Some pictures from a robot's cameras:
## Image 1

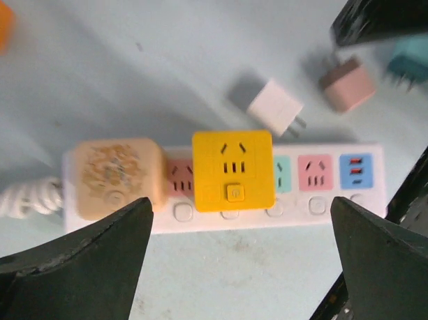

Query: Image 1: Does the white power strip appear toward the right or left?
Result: Right.
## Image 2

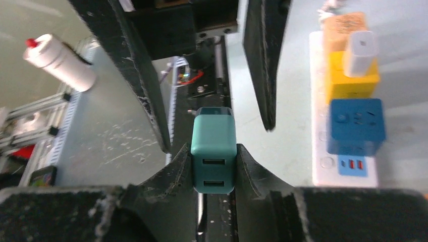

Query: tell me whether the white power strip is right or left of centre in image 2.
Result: Right.
